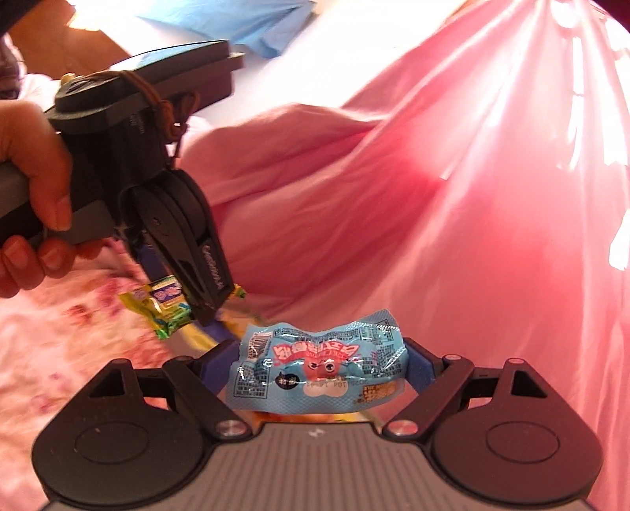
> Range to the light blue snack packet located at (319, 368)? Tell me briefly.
Estimated at 4.7 inches.
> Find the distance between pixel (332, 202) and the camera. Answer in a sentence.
The depth is 20.0 inches.
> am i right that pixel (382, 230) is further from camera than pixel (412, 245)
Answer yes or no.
yes
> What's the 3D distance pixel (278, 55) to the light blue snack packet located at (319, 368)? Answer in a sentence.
I get 61.4 inches.
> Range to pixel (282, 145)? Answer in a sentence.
It's 19.4 inches away.
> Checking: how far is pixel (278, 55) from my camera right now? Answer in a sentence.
The depth is 45.9 inches.
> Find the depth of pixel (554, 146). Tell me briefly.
Roughly 18.9 inches from the viewpoint.
